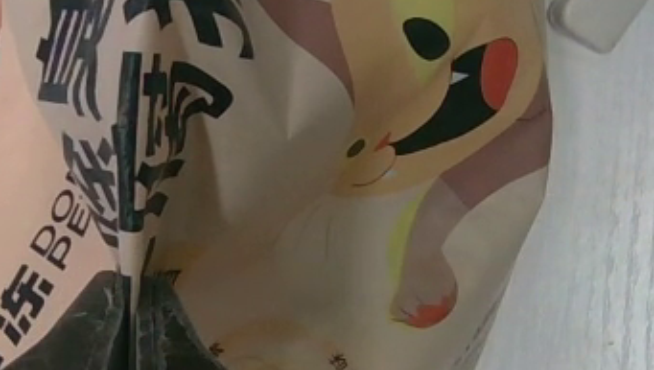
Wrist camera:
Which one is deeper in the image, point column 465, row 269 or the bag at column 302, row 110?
point column 465, row 269
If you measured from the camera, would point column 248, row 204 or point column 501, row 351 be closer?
point column 248, row 204
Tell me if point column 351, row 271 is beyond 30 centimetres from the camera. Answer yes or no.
No.
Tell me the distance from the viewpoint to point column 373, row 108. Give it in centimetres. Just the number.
18.4
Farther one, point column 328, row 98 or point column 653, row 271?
point column 653, row 271
